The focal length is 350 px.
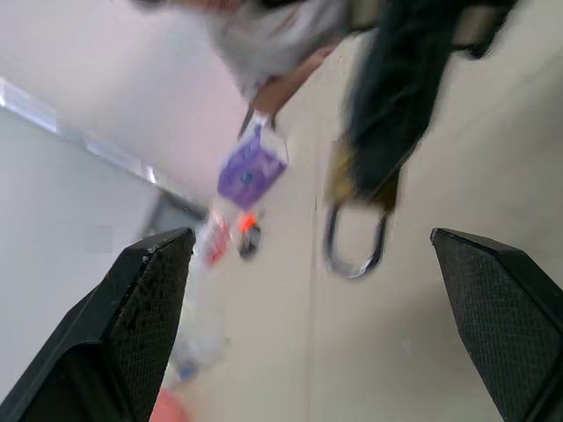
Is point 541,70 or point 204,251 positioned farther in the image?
point 204,251

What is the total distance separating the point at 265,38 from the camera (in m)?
0.804

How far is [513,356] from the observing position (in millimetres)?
67

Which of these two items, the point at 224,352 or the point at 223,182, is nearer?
the point at 224,352

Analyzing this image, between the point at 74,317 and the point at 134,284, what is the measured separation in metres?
0.011

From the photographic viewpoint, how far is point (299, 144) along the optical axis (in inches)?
21.74

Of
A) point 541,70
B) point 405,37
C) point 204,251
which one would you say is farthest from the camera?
point 204,251

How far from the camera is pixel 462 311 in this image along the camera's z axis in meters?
0.086

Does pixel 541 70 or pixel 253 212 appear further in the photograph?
pixel 253 212

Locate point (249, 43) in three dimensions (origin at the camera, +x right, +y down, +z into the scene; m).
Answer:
(-0.076, -0.402, 0.823)

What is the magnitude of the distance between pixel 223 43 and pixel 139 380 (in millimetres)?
910

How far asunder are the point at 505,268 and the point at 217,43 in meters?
0.920

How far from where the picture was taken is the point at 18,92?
875 mm

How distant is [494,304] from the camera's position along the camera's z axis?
0.238 feet

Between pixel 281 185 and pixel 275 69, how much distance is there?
450 millimetres

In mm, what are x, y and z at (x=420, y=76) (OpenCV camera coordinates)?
(38, -37, 93)

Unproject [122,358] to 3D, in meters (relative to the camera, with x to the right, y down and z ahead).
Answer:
(-0.028, 0.026, 0.061)

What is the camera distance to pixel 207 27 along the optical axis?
2.780 feet

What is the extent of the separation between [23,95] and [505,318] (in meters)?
1.124

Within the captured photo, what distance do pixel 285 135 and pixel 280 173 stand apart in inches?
4.74

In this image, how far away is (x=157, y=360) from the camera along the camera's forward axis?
7.2 cm

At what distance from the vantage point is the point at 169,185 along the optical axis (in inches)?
40.32

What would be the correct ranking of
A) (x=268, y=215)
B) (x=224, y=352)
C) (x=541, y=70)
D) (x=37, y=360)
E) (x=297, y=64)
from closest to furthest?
1. (x=37, y=360)
2. (x=541, y=70)
3. (x=224, y=352)
4. (x=268, y=215)
5. (x=297, y=64)
